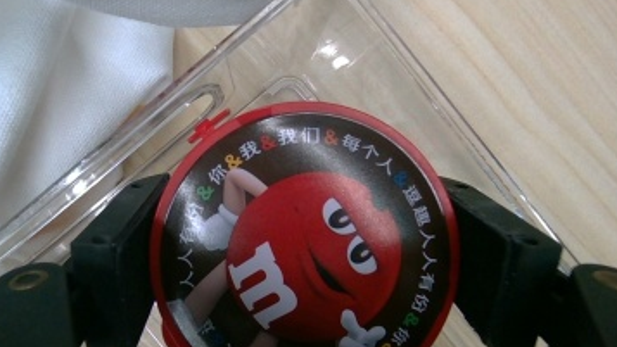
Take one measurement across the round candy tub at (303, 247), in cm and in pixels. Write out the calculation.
Actual span ≈ 6.0 cm
Opposite edges: (152, 240), (457, 240)
Apparent span = 457 - 152 = 305 px
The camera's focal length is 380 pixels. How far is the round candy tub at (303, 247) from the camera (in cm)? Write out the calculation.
Depth = focal length · actual span / apparent span = 380 · 6.0 / 305 = 7.5 cm
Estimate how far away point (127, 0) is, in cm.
8.4
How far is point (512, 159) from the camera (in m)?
0.160
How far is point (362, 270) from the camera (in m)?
0.073
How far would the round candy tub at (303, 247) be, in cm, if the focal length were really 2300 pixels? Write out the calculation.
Depth = focal length · actual span / apparent span = 2300 · 6.0 / 305 = 45.2 cm
